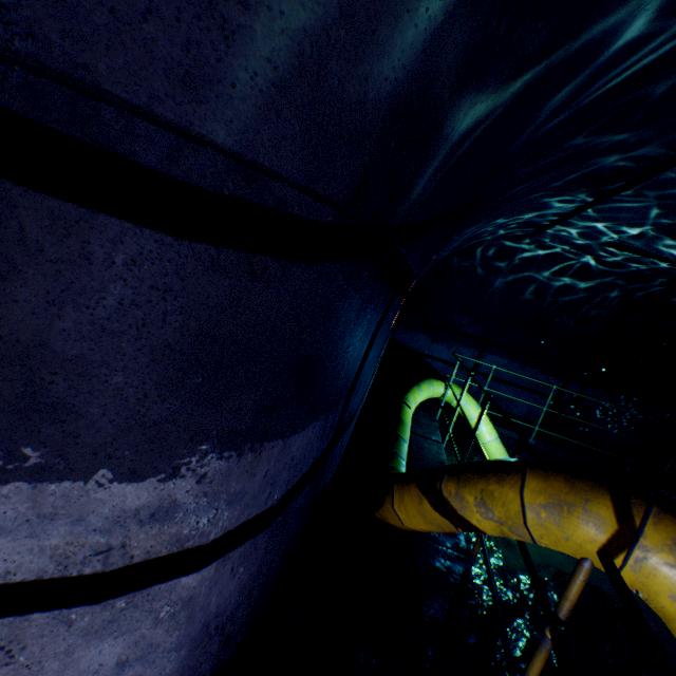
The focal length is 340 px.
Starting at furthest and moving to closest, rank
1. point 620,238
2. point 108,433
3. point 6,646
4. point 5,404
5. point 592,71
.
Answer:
1. point 620,238
2. point 592,71
3. point 6,646
4. point 108,433
5. point 5,404

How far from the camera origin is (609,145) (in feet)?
8.74

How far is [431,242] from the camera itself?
231 centimetres

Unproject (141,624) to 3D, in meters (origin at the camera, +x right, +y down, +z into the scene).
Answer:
(-0.71, 1.04, 1.23)

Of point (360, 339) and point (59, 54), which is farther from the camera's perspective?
point (360, 339)

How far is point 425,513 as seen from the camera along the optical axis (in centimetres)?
224

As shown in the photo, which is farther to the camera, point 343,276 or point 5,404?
point 343,276

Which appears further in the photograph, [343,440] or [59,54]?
[343,440]

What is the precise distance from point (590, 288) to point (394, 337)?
4.38 meters

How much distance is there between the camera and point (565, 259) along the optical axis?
6742 mm

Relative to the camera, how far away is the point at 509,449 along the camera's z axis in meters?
7.56

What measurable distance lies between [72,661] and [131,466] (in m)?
0.75

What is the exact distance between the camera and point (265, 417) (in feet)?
4.14

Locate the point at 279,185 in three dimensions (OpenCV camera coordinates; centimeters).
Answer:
(-16, -41, 90)

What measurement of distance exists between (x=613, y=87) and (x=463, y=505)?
238cm

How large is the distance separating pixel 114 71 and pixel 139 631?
5.62 feet

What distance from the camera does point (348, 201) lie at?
3.45 feet

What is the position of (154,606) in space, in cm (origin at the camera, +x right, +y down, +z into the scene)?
(-67, 98, 124)

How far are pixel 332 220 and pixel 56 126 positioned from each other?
2.17 feet

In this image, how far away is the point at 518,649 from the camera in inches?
123

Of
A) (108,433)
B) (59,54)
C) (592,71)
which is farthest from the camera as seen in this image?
(592,71)

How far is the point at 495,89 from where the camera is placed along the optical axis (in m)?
1.12

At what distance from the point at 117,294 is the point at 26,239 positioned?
7.7 inches
